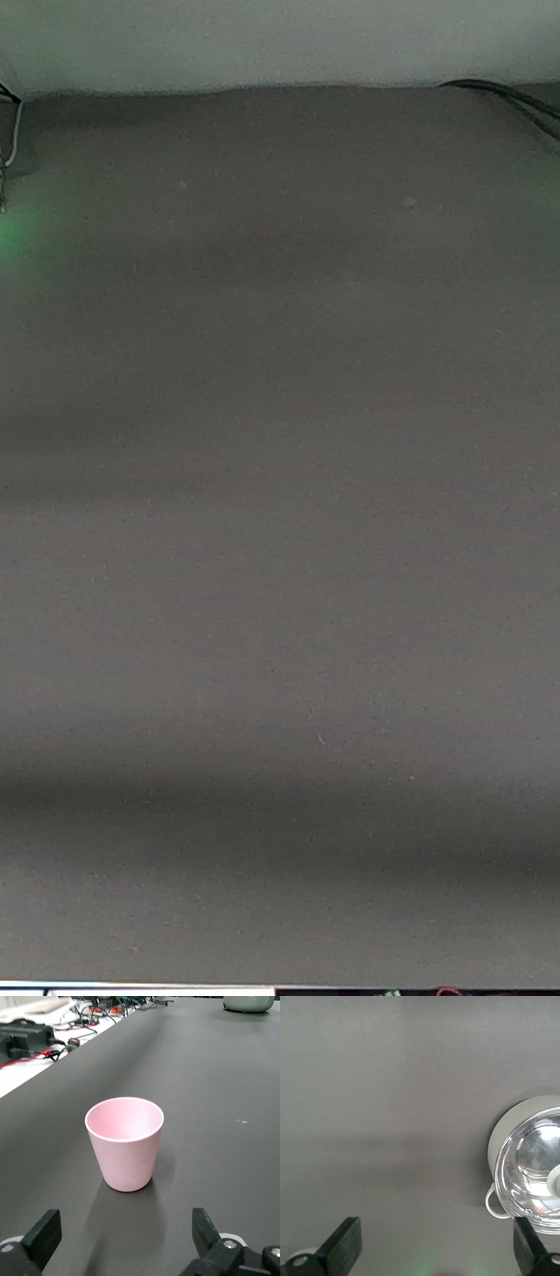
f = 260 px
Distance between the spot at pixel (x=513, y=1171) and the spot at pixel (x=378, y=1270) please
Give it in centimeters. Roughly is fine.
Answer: About 47 cm.
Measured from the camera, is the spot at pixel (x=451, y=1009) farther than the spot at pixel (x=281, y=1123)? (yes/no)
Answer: No.
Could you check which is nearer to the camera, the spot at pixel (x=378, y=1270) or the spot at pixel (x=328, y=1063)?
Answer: The spot at pixel (x=328, y=1063).
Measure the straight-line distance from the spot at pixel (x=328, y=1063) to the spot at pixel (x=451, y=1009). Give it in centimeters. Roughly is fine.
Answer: About 29 cm.
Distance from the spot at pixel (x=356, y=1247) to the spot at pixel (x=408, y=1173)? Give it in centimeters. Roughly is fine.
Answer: About 48 cm.
